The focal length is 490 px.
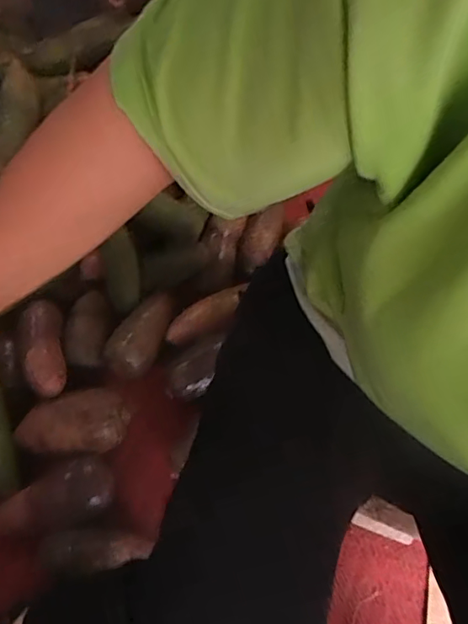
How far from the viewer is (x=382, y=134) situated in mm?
216

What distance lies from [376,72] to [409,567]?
25.73 inches

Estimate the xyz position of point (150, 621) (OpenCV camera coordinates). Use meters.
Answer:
(-0.086, 0.317, 0.446)

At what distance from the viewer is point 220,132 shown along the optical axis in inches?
10.11

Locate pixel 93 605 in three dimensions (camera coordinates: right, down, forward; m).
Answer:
(-0.149, 0.312, 0.457)

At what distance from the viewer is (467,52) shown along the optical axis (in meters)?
0.192

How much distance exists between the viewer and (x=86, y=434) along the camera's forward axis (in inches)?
24.68

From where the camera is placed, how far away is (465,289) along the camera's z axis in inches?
9.10

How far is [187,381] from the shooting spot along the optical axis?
2.276 ft

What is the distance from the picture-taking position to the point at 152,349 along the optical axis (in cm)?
72.8

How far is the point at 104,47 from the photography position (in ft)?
3.123

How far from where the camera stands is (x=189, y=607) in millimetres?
459

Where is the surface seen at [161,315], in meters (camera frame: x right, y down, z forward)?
(-0.119, 0.016, 0.747)
